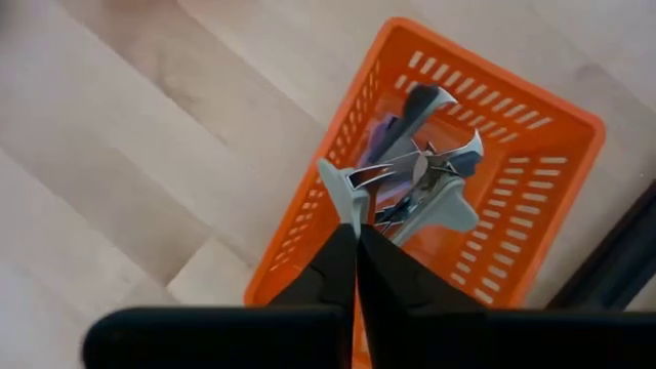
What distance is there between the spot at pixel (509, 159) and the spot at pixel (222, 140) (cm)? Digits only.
17.5

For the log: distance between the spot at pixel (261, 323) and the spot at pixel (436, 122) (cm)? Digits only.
19.2

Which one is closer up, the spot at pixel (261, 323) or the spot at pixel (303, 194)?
spot at pixel (261, 323)

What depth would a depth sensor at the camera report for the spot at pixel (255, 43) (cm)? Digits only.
20.5

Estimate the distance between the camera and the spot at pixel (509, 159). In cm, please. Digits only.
20.0

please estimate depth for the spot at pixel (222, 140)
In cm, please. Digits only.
20.6

